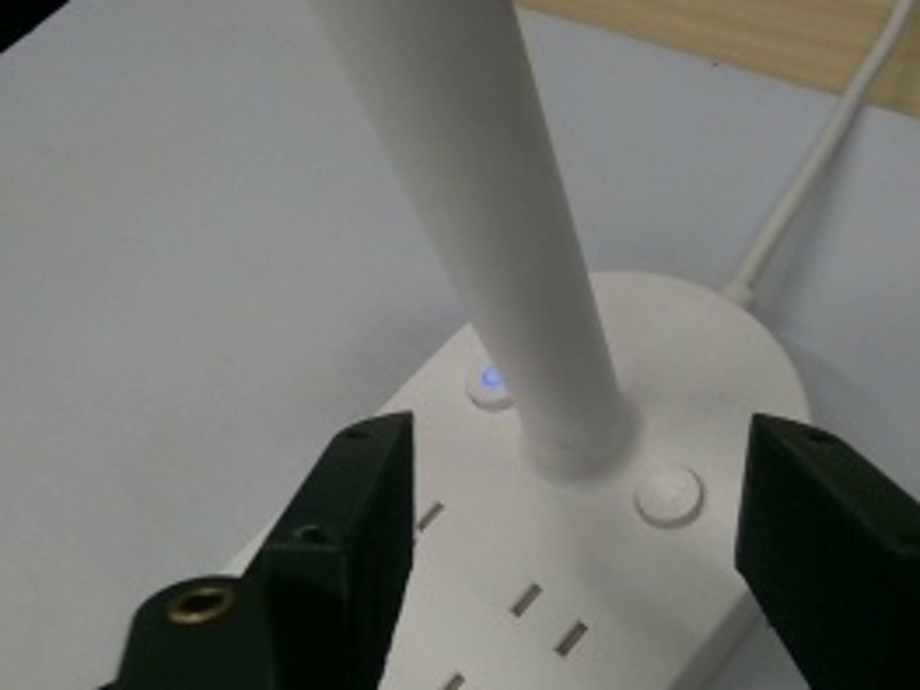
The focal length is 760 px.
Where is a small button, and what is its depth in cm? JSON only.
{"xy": [669, 492], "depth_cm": 16.2}
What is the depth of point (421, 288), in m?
0.256
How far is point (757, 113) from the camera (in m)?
0.255
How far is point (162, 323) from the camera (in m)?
0.285
